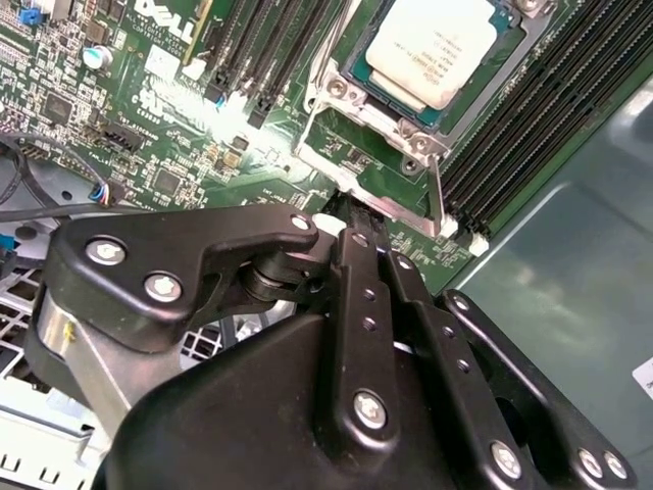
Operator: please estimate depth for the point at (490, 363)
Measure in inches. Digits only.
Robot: 4.3
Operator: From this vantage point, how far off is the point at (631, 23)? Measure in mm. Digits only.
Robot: 167
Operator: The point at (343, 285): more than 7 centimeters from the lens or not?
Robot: Yep.
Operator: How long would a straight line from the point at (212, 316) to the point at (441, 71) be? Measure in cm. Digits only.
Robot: 13.9
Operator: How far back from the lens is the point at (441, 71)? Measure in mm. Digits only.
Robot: 171
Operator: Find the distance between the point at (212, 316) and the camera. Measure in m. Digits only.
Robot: 0.102
